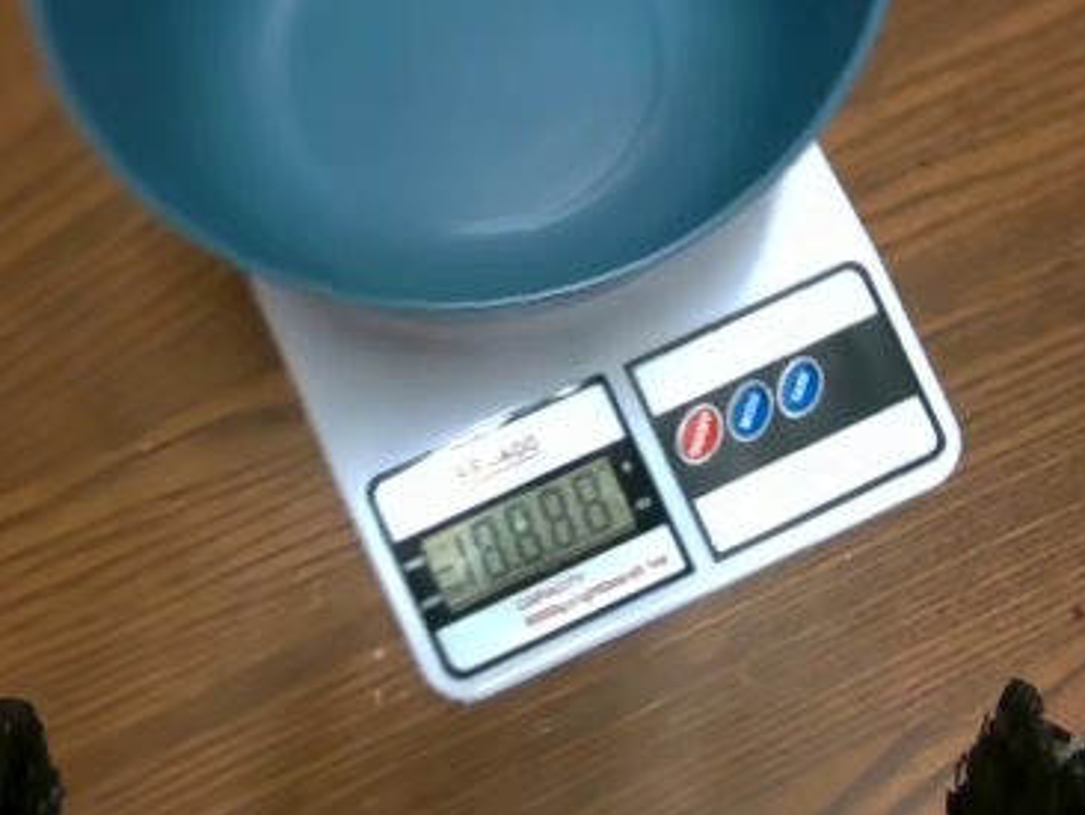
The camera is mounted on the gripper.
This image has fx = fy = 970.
Estimate the camera-relative 3D coordinates of the display. Units: inches. Axes: x forward, y right, z up.
9.7, 0.3, -1.0

Determine the 3D coordinates of the TARE button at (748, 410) in the camera frame, defined as x forward, y right, z up, and express them in inches.
9.8, 2.3, 0.1

